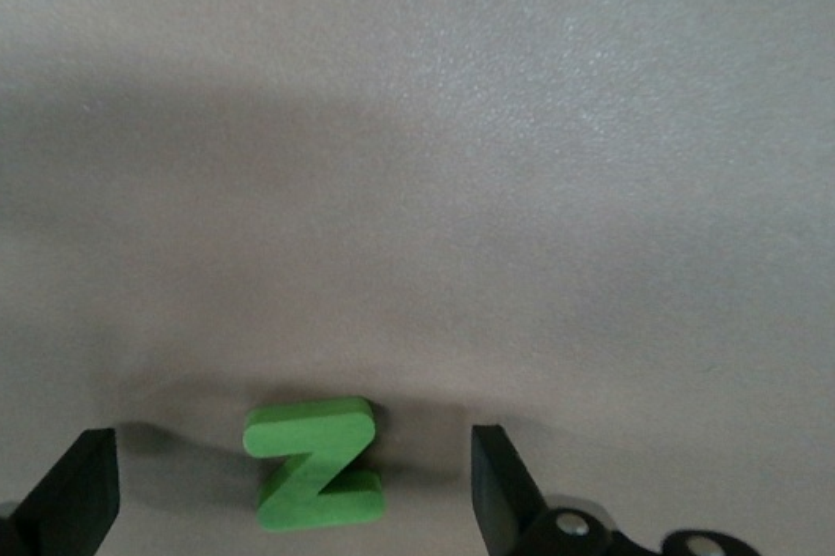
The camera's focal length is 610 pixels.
**Fingertips to the green letter at <312, 465>, what's the distance in cm? Roughly is fine.**
2 centimeters.

